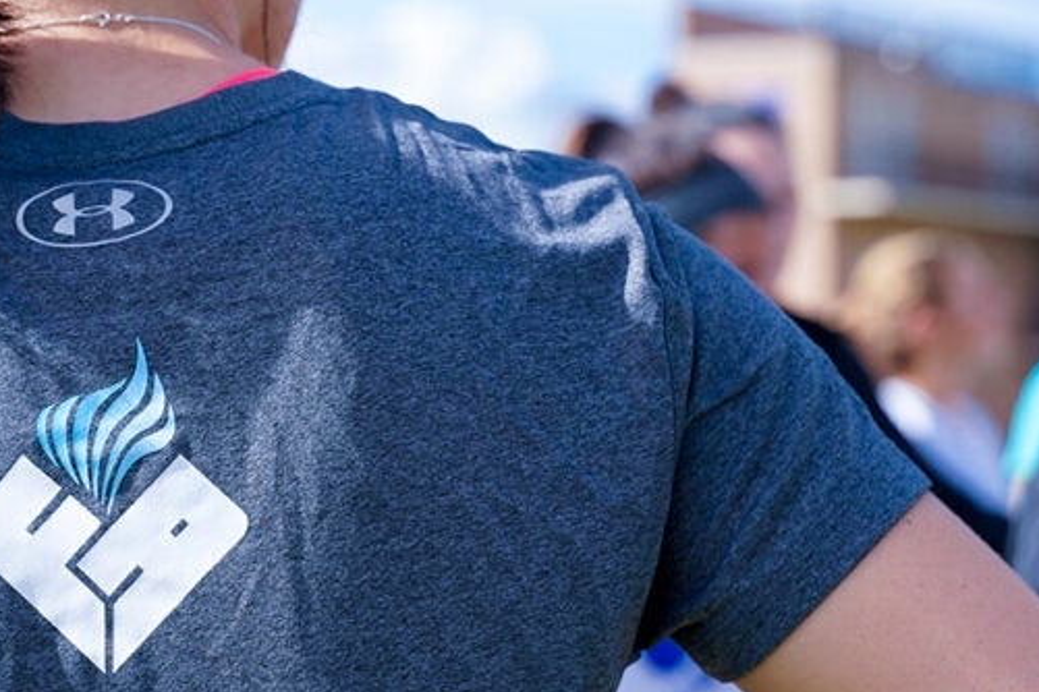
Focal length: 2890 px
camera-to-t-shirt sleeve @ column 760, row 469 distance (mm): 1027
3D dist the silver necklace chain @ column 123, row 19 to the printed shirt graphic @ column 86, row 529 (mm): 204
the printed shirt graphic @ column 86, row 529 depth value (mm): 1016
depth of the silver necklace chain @ column 123, row 19 (mm): 1090
depth to point column 42, row 616 (mm): 1014
point column 173, row 655 / the t-shirt sleeve @ column 760, row 469 distance (mm): 218
distance point column 787, row 616 to point column 42, row 616 (mm): 262
depth of point column 787, row 616 (mm): 1022
